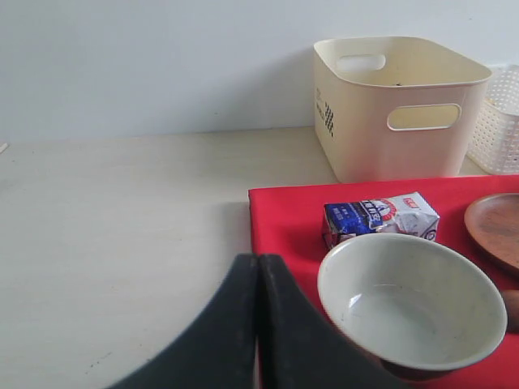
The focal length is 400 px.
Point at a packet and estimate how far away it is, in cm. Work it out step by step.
Position in the image: (381, 217)
Endpoints: (323, 224), (438, 215)
Apparent size = sqrt((438 - 323)**2 + (224 - 215)**2) = 115 px
Physical size ~ 10.2 cm
Depth = focal length * physical size / apparent size = 400 * 10.2 / 115 = 35.5 cm
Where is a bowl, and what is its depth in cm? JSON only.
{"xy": [409, 301], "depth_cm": 32.6}
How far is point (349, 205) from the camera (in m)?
0.371
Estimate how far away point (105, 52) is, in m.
0.602
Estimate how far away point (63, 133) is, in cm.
66.6
